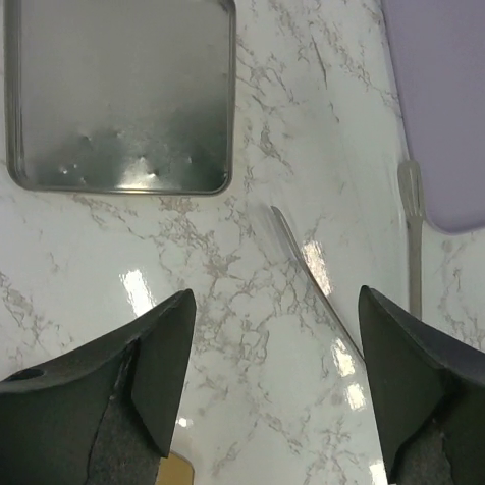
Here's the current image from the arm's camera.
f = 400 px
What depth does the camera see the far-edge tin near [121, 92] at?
34.6 cm
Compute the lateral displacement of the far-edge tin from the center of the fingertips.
left by 13.5 cm
